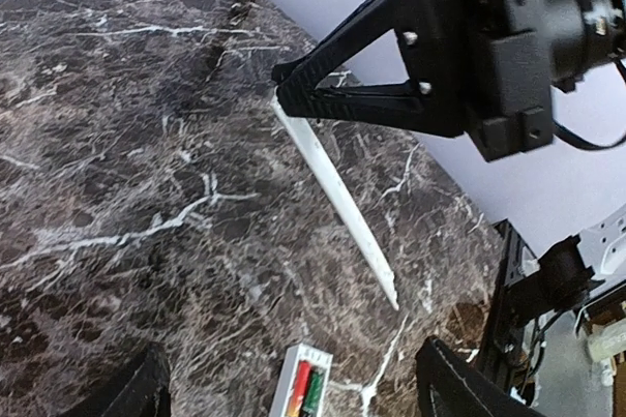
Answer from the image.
**Question:** In a top-to-bottom list of what's in the photo, would the white strip near 298,127 be placed after the dark green battery near 317,381?
A) yes
B) no
**Answer:** B)

**Question:** Sweeping a ruler's edge top-to-bottom across the picture, which object does it meet first, the dark green battery near 317,381 or the white strip near 298,127?
A) the white strip
B) the dark green battery
**Answer:** A)

